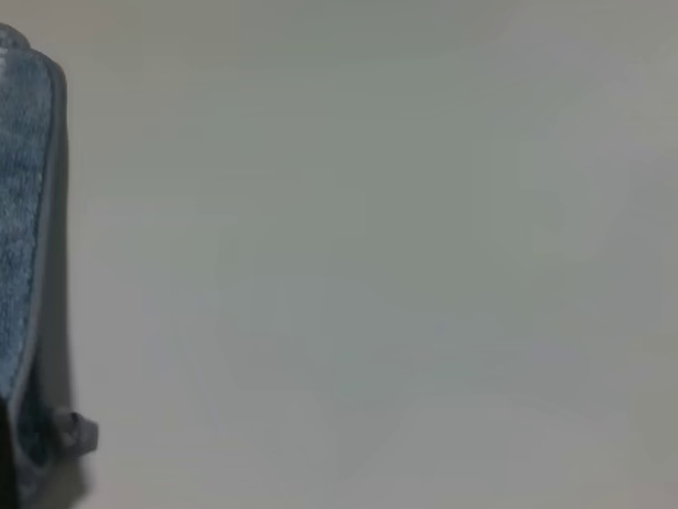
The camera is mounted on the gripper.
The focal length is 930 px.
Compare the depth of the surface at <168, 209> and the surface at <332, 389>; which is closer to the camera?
Going with the surface at <332, 389>.
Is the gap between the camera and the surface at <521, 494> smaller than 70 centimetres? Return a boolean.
True
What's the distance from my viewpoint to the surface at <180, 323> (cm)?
It's roughly 45.2 centimetres from the lens.
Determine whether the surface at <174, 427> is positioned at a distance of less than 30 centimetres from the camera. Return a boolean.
False
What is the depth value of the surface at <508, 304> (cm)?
Depth: 44.0 centimetres.
